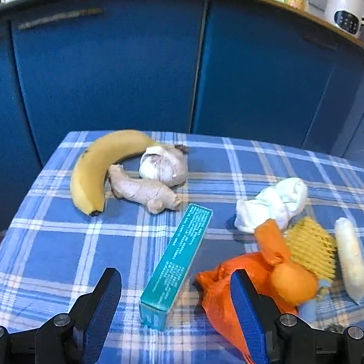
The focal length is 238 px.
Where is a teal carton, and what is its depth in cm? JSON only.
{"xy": [177, 262], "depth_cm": 15.1}
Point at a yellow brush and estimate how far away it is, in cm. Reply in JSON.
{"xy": [312, 249], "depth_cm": 20.2}
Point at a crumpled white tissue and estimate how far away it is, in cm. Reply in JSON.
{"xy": [272, 202], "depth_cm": 21.2}
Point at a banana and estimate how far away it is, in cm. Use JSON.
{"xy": [95, 168], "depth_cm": 24.1}
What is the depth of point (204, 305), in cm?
15.2
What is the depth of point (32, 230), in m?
0.21
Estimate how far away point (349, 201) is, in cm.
28.2
